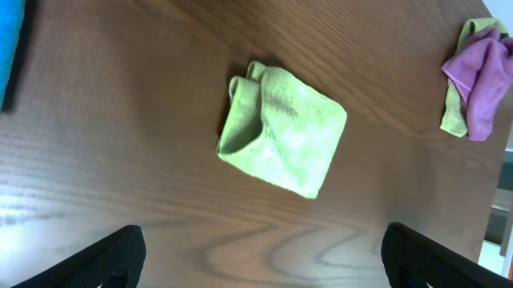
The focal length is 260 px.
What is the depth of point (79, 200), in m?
0.216
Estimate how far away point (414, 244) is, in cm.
7.7
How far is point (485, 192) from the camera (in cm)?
72.5
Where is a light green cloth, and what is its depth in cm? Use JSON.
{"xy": [285, 121], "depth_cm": 26.5}
